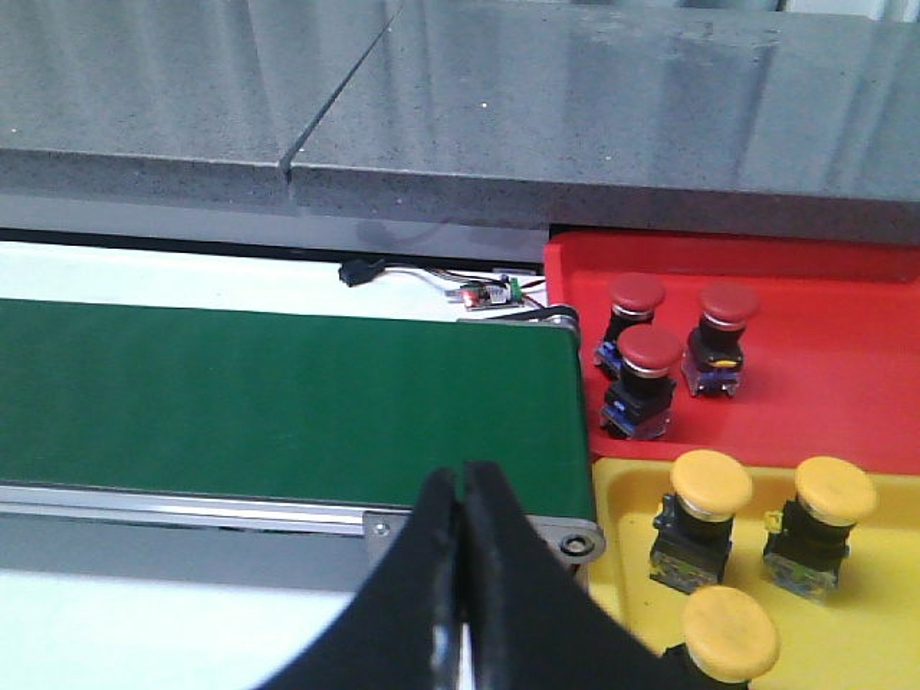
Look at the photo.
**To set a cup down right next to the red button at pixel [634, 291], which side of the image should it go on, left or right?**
right

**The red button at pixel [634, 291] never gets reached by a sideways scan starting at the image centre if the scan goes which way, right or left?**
left

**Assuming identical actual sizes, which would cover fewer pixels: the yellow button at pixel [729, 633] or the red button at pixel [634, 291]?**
the red button

